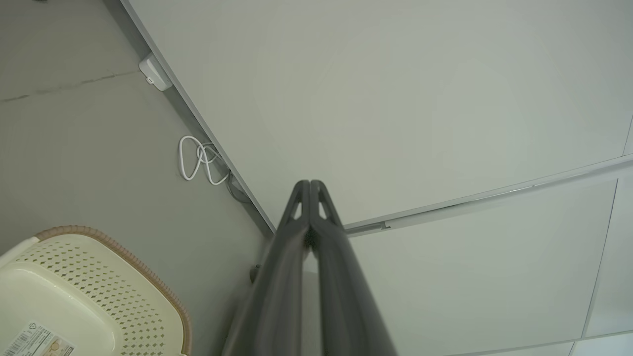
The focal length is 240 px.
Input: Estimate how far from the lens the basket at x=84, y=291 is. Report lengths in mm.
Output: 374 mm
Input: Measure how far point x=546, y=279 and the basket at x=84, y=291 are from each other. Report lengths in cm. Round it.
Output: 149 cm
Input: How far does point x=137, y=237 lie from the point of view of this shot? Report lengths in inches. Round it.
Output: 21 in
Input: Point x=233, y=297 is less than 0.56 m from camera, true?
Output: No
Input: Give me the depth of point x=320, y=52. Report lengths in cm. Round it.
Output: 62 cm
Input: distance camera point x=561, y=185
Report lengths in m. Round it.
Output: 0.73 m
